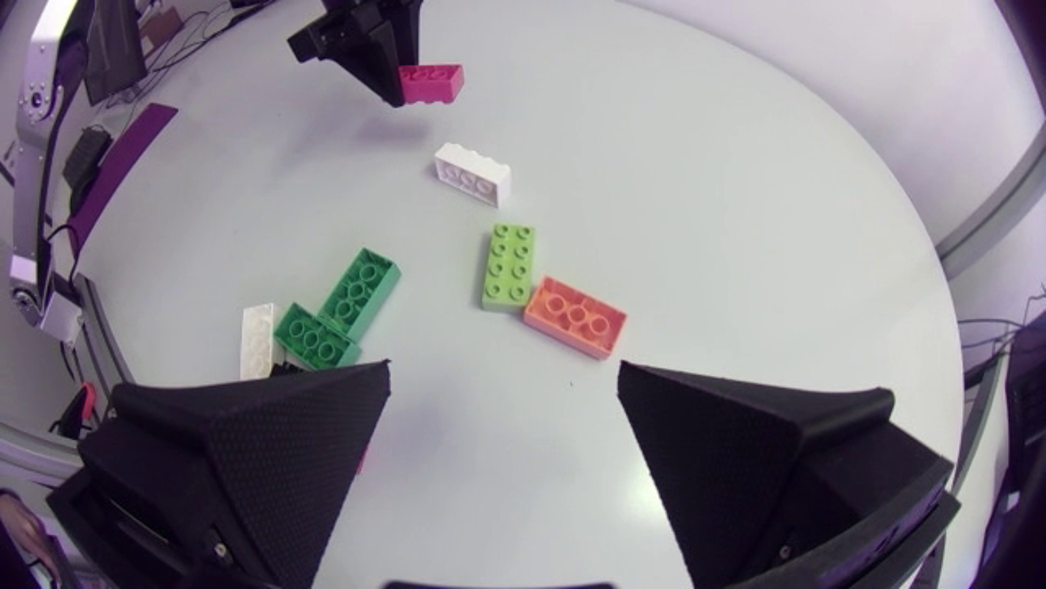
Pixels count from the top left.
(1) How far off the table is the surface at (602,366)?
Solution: About 0.0 inches
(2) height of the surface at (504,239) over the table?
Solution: About 0.8 inches
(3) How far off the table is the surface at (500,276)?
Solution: About 0.8 inches
